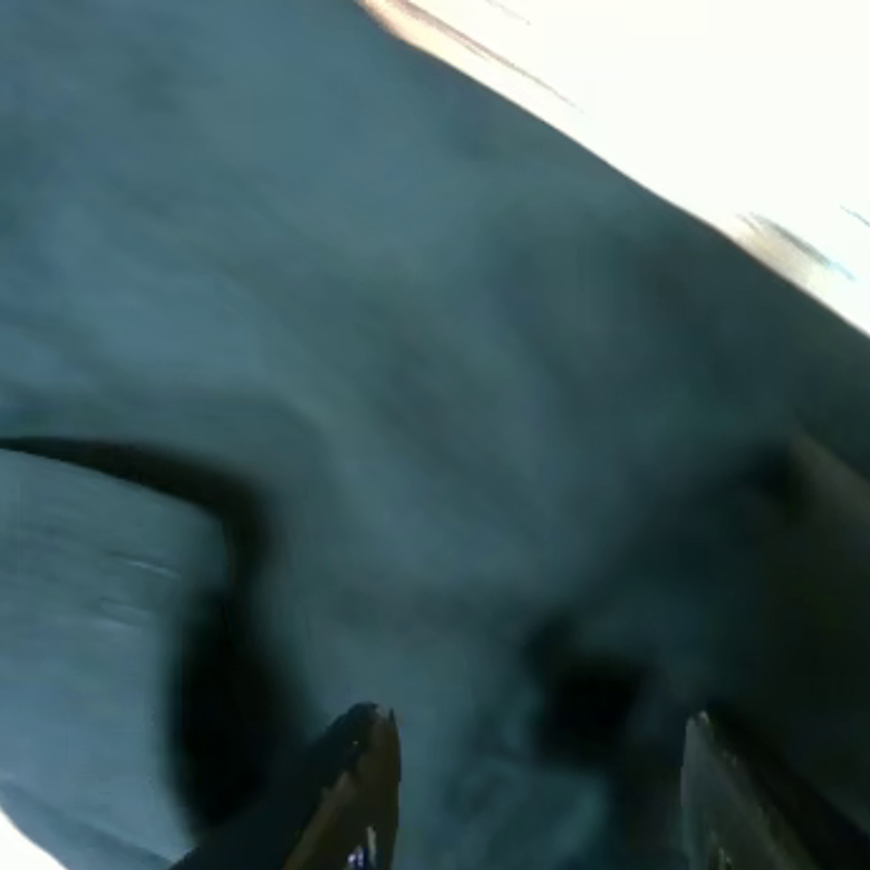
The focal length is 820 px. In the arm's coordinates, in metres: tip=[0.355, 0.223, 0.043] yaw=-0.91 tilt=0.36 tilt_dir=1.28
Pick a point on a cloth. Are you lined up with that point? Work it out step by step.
Cloth: at (278, 407)
Spot straight below the gripper: (594, 619)
Gap right in the picture ≈ -0.060 m
Gap up in the picture ≈ 0.034 m
Picture right, in the arm's axes = (cos(yaw), sin(yaw)) = (cos(-0.91), sin(-0.91)) = (0.614, -0.790)
Picture up, in the arm's axes = (-sin(yaw), cos(yaw)) = (0.790, 0.614)
Move = gap right * picture right + gap up * picture up = -0.060 * (0.614, -0.790) + 0.034 * (0.790, 0.614) = (-0.010, 0.068) m
New position = tip + move = (0.355, 0.223) + (-0.010, 0.068) = (0.345, 0.291) m
Distance to move = sqrt((-0.010)^2 + 0.068^2) = 0.069 m
Lined up (within 0.02 m)? 0.069 >= 0.02, so no
